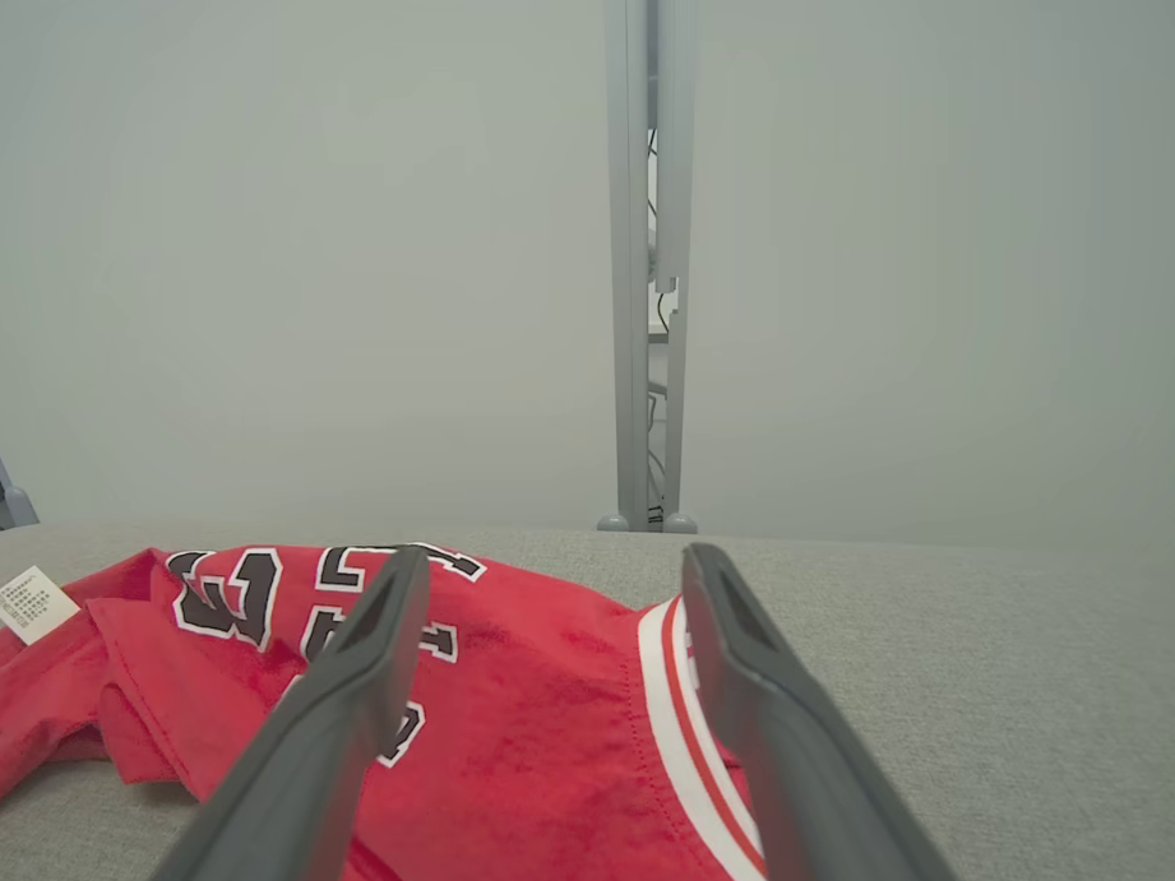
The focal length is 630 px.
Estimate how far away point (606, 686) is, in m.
0.175
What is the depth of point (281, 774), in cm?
6.3
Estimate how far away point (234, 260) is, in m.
0.712
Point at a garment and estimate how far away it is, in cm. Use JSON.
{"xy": [555, 798], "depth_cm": 16.1}
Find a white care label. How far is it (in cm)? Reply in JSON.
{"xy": [28, 603], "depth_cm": 27.5}
